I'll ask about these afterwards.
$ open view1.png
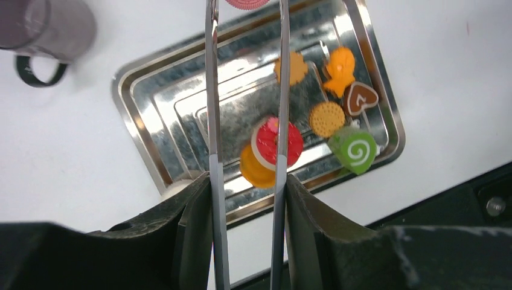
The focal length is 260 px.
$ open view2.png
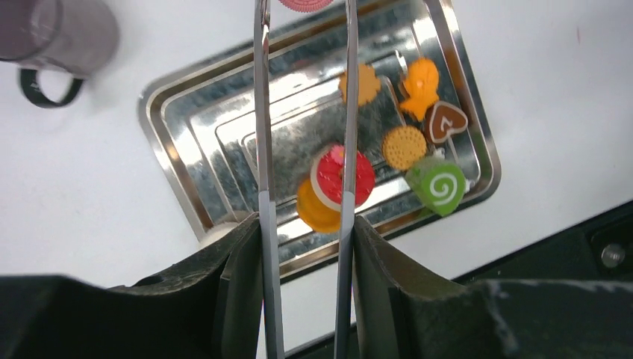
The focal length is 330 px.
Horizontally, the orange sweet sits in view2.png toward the right.
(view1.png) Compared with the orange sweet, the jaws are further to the left in the image.
